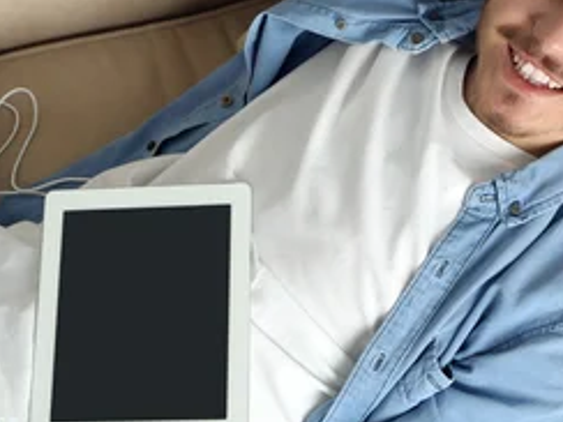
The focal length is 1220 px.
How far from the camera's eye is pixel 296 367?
4.07ft

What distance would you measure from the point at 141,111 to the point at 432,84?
1.33 feet

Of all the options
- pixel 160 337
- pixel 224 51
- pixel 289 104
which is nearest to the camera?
pixel 160 337

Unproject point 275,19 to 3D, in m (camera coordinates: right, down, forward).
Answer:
(-0.01, -0.22, 1.40)

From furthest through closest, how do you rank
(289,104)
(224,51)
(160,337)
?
(224,51) → (289,104) → (160,337)

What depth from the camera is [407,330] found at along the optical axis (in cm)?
125

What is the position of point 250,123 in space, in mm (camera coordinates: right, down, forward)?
(-35, -96, 1347)

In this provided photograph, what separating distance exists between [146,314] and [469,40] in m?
0.49

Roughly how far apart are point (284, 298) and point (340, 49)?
325mm

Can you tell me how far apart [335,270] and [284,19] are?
315 millimetres

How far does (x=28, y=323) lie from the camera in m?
1.17

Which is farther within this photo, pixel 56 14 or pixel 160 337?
pixel 56 14

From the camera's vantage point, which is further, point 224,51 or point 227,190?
point 224,51

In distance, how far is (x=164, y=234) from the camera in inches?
46.6

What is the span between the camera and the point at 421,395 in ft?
4.09

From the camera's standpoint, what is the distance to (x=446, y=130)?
130 centimetres

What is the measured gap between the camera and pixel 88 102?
5.07 feet

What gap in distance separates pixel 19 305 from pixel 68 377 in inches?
3.9

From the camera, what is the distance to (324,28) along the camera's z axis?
54.2 inches

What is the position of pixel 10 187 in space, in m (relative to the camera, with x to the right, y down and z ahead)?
(-0.33, -0.03, 1.48)

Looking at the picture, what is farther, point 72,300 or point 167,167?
point 167,167

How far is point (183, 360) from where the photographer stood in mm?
1133

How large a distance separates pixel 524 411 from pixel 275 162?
0.36 metres
